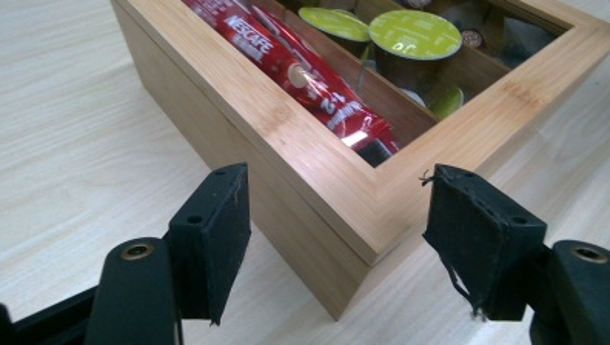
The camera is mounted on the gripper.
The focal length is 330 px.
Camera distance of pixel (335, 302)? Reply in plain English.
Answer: The camera is 15.7 cm from pixel (335, 302).
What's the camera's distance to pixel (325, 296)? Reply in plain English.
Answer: The depth is 16.3 cm.
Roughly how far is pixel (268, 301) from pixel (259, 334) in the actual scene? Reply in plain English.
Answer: Roughly 1.7 cm.
